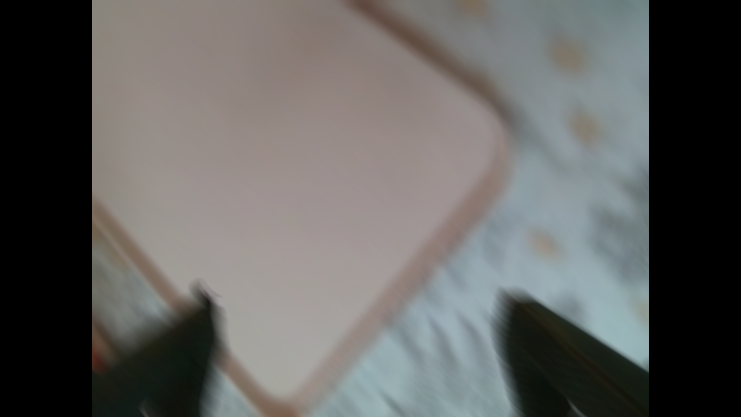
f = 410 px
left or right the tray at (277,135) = left
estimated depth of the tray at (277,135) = 28 centimetres
